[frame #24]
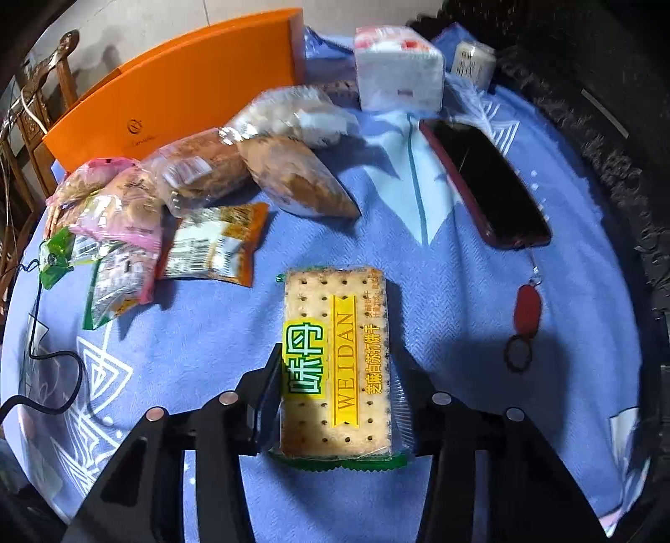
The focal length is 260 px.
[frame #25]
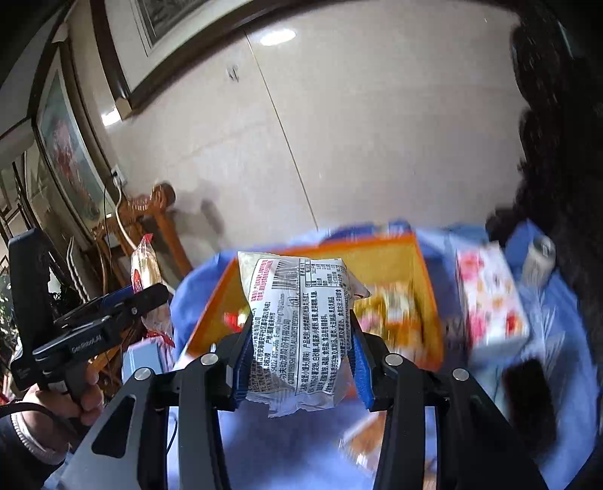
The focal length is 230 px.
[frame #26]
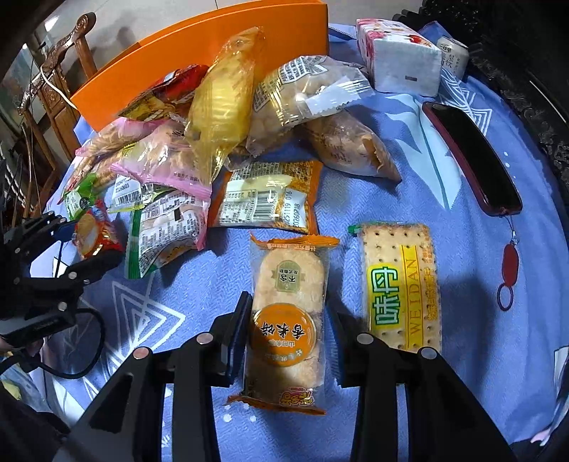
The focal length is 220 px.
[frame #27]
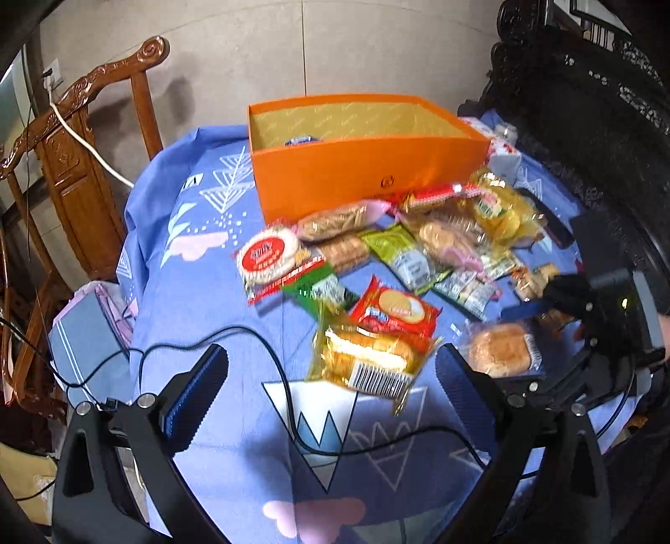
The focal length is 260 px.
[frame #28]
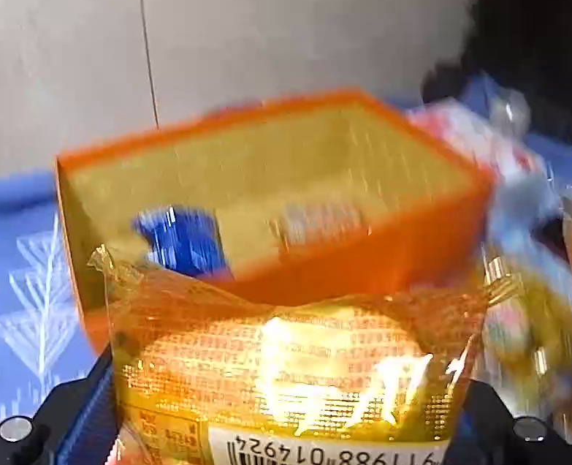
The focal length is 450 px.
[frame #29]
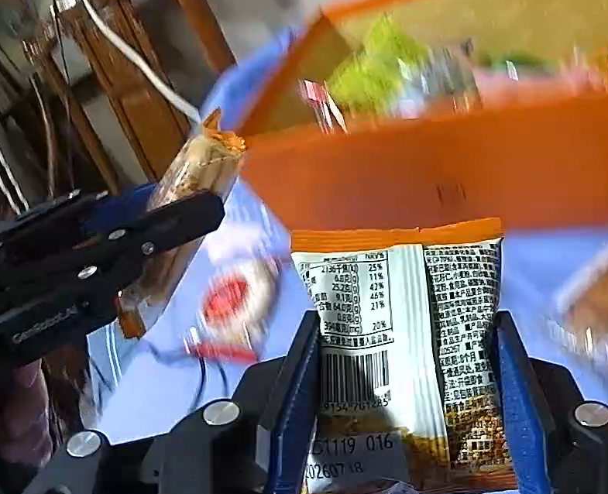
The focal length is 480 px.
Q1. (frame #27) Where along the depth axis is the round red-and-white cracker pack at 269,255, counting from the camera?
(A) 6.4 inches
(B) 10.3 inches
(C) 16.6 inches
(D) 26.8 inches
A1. B

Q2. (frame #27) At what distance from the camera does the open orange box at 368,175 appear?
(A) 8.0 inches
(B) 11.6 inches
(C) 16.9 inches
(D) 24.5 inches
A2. B

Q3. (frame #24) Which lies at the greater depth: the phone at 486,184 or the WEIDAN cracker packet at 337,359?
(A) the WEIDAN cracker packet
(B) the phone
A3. B

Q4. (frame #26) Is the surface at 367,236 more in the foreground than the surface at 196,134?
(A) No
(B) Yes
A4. A

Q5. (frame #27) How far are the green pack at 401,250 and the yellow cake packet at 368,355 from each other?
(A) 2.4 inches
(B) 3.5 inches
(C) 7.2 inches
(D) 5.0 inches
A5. D

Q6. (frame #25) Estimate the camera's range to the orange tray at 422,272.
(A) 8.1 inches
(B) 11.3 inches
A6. B

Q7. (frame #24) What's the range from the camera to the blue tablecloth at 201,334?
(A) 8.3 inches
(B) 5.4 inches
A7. B

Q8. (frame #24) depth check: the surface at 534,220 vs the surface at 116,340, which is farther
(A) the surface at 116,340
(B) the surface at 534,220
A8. B

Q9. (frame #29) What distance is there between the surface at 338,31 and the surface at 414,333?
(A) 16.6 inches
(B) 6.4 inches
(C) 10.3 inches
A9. A

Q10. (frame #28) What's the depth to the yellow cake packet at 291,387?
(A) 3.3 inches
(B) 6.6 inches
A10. A

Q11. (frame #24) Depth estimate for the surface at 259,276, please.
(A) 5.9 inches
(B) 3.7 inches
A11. A

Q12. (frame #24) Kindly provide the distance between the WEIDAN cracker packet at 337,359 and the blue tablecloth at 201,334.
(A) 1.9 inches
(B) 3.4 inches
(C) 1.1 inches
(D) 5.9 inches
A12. B

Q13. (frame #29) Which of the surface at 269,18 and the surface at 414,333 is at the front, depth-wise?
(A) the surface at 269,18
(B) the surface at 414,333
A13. B

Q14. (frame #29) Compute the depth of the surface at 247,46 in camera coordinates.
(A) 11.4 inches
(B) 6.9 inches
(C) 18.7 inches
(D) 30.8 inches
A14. D

